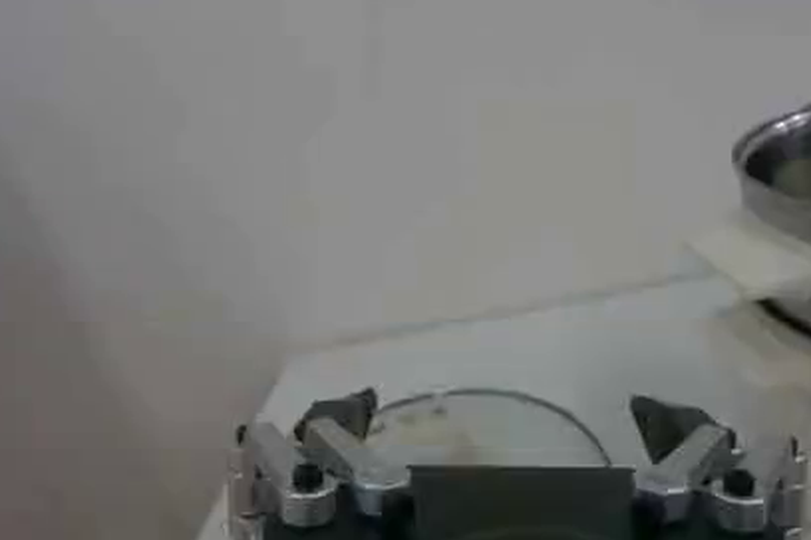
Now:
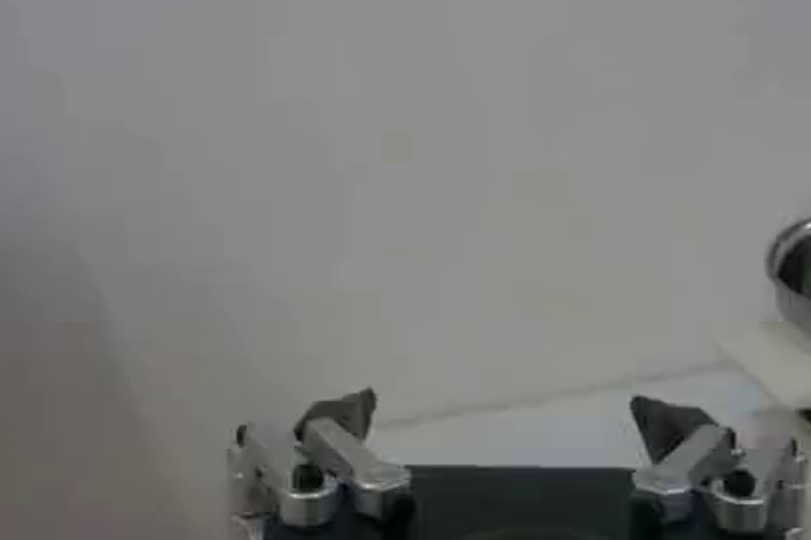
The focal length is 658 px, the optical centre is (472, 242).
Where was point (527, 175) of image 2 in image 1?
[493, 82]
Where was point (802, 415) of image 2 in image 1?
[760, 305]
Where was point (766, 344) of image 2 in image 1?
[731, 236]
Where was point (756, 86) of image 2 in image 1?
out of view
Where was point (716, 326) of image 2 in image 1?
[679, 239]
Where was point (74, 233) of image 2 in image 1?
[12, 140]
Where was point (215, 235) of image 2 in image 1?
[165, 143]
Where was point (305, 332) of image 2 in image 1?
[263, 245]
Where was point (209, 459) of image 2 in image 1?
[169, 375]
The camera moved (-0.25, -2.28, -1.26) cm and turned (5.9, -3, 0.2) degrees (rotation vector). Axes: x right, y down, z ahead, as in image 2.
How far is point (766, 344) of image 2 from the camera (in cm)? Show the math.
Same point in image 1: (731, 236)
Lens distortion: small
With the camera's turn undone = (731, 236) rotated by (-5.9, 3, -0.2) degrees = (773, 304)
Disparity in y = 304 - 344 = -40 px
Pixels from centre = 304 - 242 = 62 px
Depth = (focal length * move down - pixels from centre * move ahead) / disparity = (658 * (-2.28) - 62 * (-1.26)) / (-40) = (-1500.24 - (-78.12)) / (-40) = -1422.12 / (-40) = 35.6 cm
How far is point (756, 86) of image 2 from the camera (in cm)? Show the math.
Same point in image 1: out of view, so can't triangulate
Depth: about 65.0 cm
